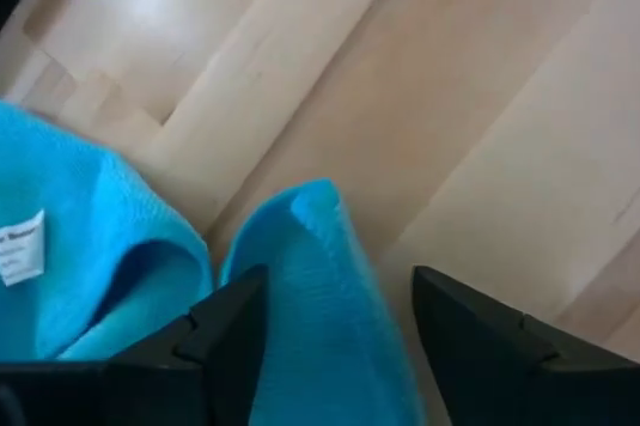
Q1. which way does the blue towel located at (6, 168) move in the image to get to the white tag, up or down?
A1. Down

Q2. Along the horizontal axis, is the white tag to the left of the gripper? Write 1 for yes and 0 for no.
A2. 1

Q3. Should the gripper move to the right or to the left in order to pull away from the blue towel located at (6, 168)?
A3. Right

